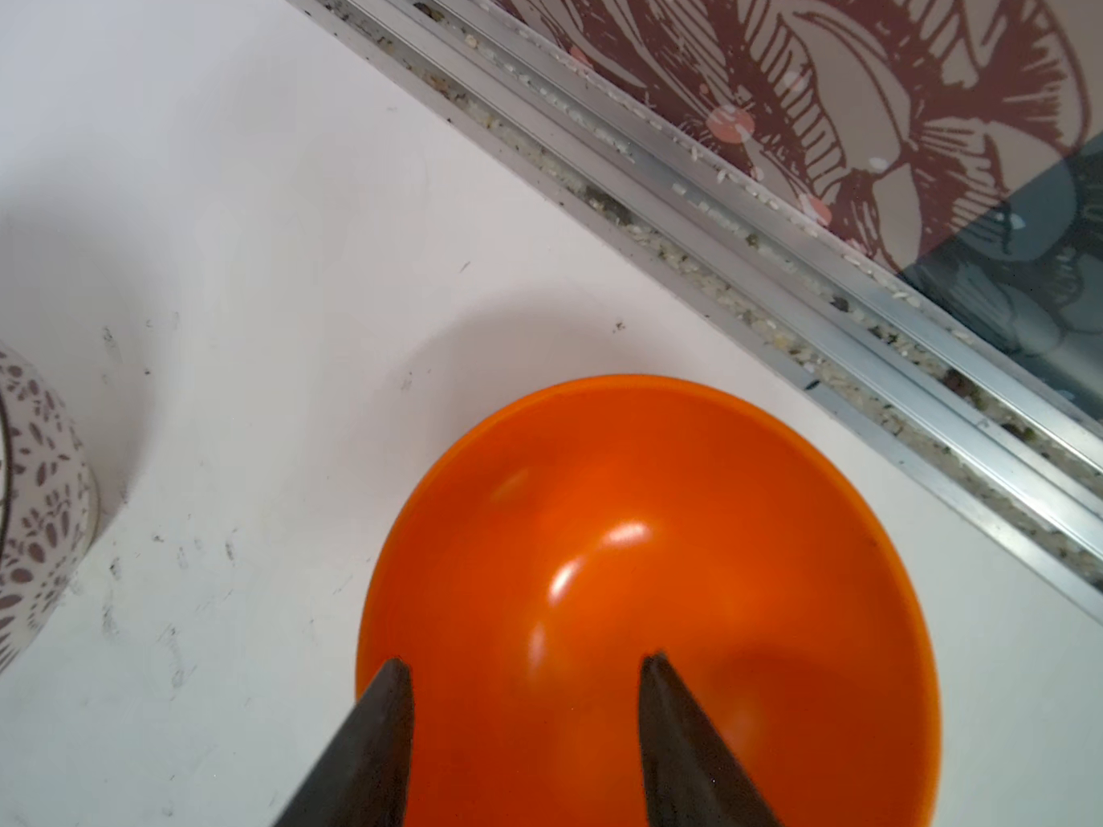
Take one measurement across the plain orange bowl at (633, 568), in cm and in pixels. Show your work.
Physical size ≈ 11.0 cm
Edges: (361, 619), (924, 619)
Size in the image = 924 − 361 = 563 px
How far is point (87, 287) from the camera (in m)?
0.201
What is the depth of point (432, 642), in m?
0.121
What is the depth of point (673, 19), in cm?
19.5
